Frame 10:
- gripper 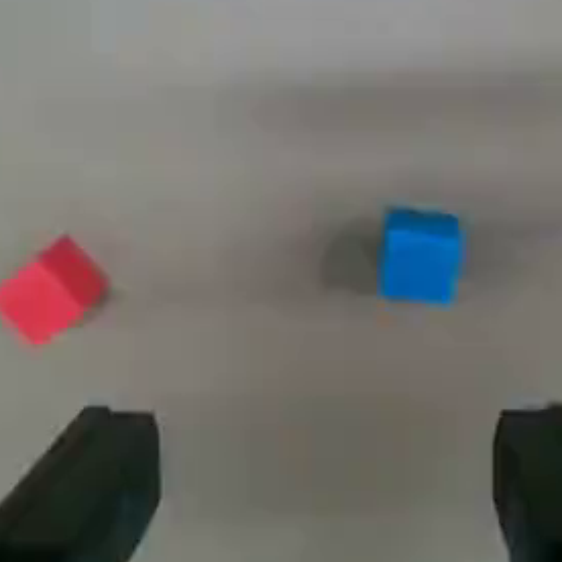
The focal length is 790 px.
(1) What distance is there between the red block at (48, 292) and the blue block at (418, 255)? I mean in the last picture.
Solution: I'd say 178 millimeters.
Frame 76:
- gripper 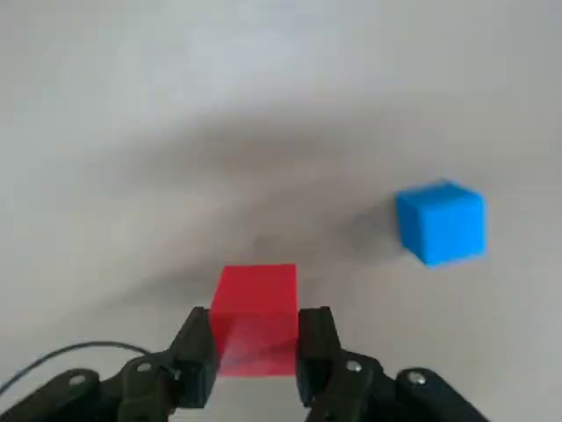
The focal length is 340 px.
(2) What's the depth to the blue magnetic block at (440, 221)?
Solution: 181 millimeters.
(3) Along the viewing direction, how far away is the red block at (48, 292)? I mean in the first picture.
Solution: That's 375 millimeters.
